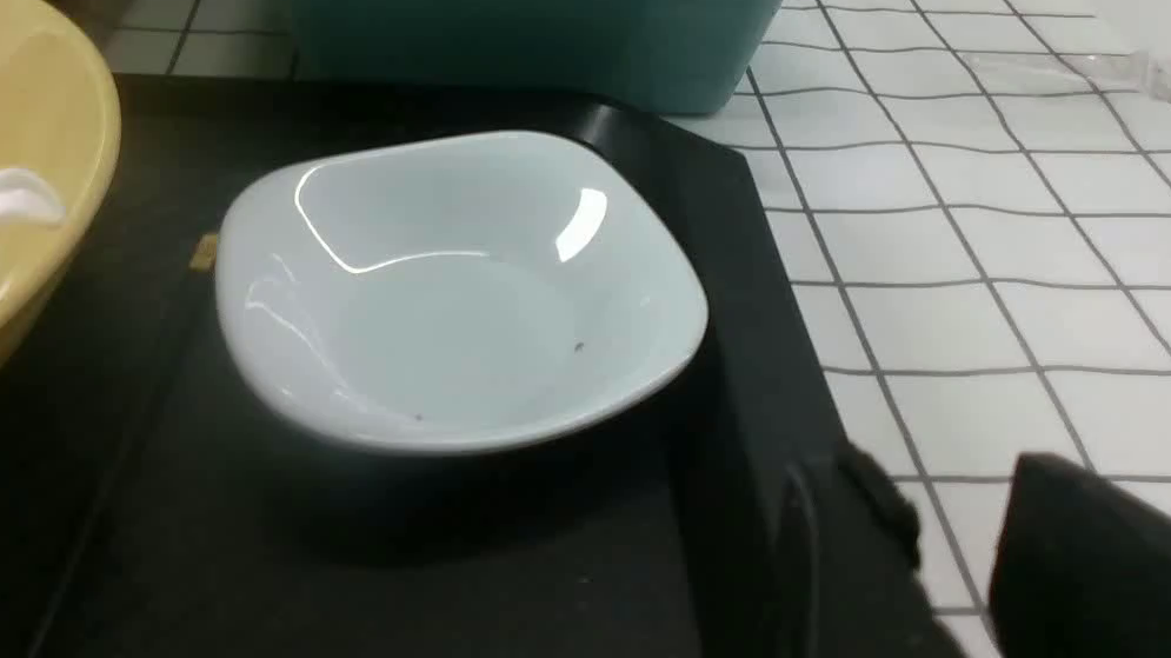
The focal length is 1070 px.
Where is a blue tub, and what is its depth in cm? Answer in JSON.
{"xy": [614, 2], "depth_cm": 38.7}
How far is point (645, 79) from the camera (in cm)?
42.1
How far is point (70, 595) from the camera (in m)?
0.25
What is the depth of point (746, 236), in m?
0.33
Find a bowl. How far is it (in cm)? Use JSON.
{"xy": [463, 300], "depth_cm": 32.9}
